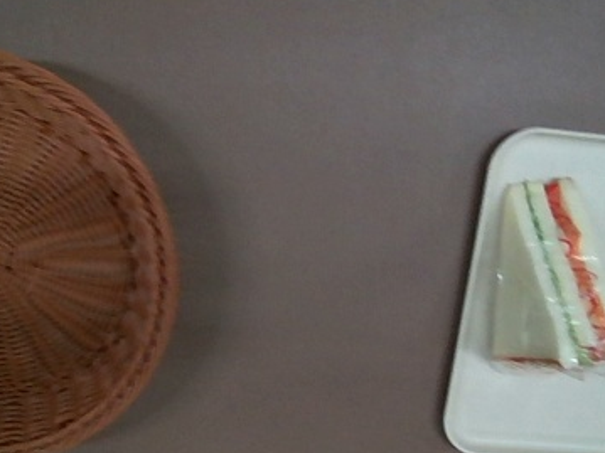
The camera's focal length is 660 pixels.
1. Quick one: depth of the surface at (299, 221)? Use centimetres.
Around 49.7 cm.
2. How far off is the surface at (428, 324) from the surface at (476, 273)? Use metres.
0.054 m
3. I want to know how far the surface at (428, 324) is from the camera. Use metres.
Approximately 0.519 m.
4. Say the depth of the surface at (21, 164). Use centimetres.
46.0 cm from the camera.
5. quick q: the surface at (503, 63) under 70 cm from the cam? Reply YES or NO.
YES
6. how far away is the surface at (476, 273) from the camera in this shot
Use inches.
20.0 in, roughly.
